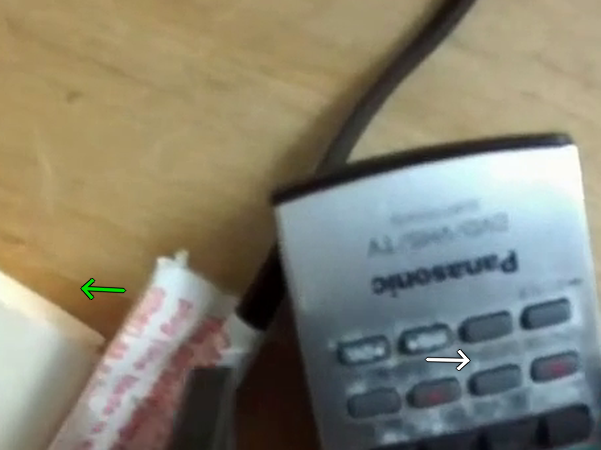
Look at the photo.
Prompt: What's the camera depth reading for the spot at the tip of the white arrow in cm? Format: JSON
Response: {"value_cm": 15.8}

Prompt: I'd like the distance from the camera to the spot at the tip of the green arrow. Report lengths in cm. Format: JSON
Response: {"value_cm": 18.0}

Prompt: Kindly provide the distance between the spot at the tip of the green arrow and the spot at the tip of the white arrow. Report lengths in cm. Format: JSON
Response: {"value_cm": 7.2}

